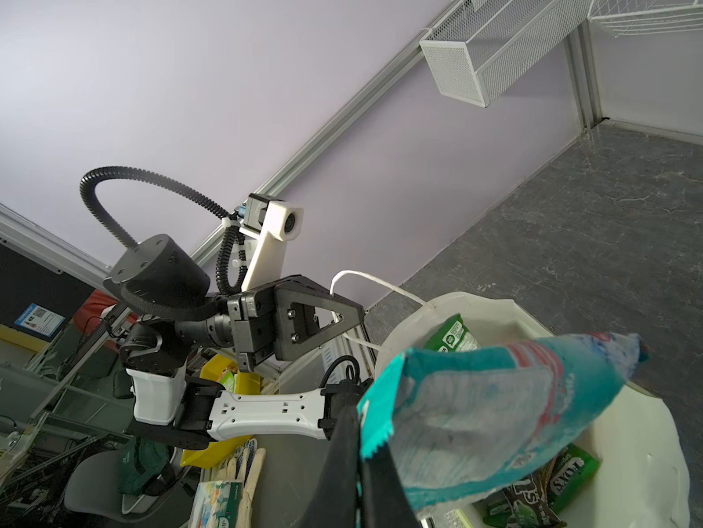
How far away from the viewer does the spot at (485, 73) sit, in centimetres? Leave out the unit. 43.2
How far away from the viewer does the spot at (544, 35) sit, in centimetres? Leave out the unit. 42.8
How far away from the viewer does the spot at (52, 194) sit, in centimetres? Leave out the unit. 52.0
